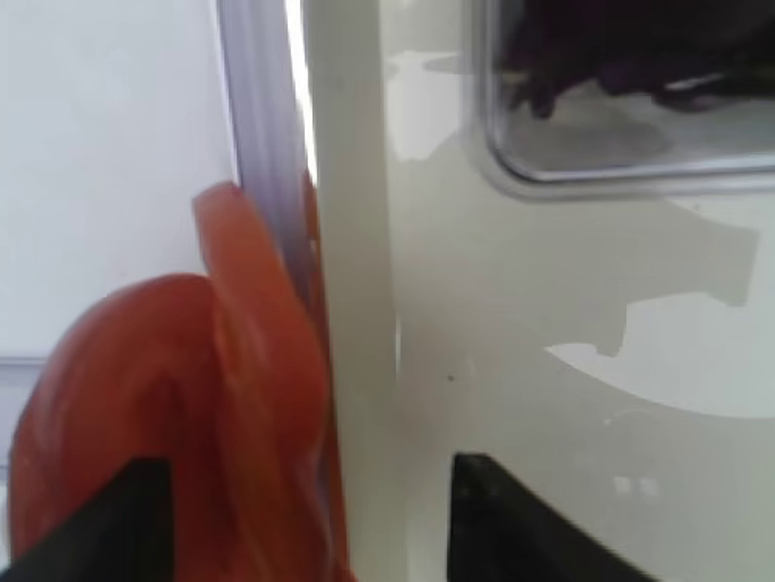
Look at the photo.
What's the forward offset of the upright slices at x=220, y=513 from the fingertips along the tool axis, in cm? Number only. 1.9
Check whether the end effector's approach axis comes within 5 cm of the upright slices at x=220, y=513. Yes.
